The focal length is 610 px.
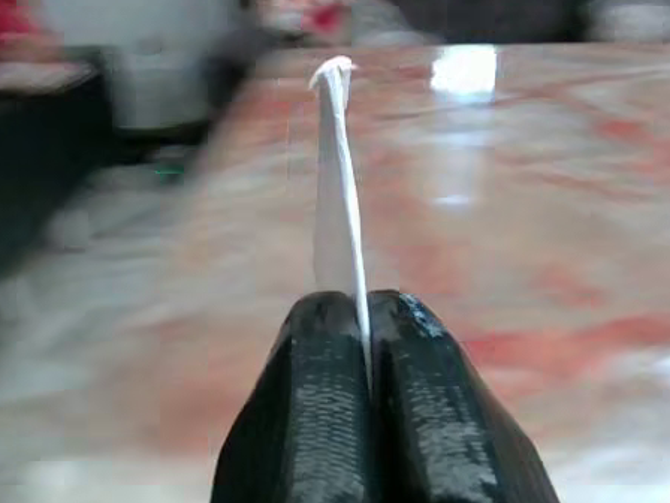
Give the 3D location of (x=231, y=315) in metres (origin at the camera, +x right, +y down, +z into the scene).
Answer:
(-0.054, 0.033, 0.312)

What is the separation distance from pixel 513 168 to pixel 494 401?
0.438 meters

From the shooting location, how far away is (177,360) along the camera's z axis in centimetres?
28.0

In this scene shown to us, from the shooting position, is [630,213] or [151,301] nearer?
[151,301]

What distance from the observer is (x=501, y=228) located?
39.4cm

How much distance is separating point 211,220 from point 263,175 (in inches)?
3.45

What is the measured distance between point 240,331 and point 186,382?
4.2 centimetres

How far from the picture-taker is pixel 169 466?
0.739 ft

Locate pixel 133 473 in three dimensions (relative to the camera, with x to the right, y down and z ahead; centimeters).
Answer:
(-7.6, 8.4, 22.2)

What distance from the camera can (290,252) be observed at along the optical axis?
1.210 ft

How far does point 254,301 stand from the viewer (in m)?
0.321

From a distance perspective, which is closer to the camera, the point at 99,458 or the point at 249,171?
the point at 99,458

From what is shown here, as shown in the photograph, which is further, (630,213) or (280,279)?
(630,213)

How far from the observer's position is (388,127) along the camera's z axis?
57.2cm

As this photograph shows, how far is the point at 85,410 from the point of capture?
25.1 cm

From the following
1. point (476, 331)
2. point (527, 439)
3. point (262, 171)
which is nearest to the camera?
point (527, 439)

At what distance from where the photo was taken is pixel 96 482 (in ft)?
0.716

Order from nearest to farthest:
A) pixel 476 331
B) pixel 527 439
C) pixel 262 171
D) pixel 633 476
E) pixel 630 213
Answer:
pixel 527 439 < pixel 633 476 < pixel 476 331 < pixel 630 213 < pixel 262 171

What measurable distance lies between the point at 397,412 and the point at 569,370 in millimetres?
233

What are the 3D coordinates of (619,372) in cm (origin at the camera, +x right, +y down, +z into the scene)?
(12.7, 5.4, 27.1)

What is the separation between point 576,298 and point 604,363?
0.174ft

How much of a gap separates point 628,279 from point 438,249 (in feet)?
0.347

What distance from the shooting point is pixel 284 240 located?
38.3 centimetres
